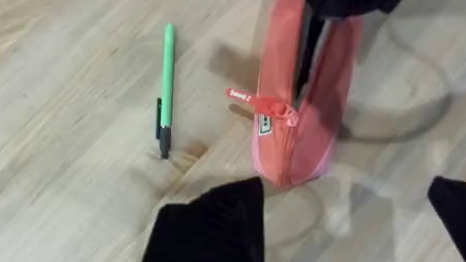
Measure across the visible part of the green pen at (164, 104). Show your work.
Physical span ≈ 14.4 cm
Edges: (162, 158), (168, 24)
Span in the image = sqrt((168 - 162)^2 + (158 - 24)^2) = 134 px
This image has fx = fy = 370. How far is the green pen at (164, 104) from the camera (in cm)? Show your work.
Depth = focal length * physical span / span in the image = 370 * 14.4 / 134 = 39.8 cm
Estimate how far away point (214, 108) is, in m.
0.394
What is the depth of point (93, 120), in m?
0.387
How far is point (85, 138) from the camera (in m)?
0.384
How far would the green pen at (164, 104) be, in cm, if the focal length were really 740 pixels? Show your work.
Depth = focal length * physical span / span in the image = 740 * 14.4 / 134 = 79.5 cm
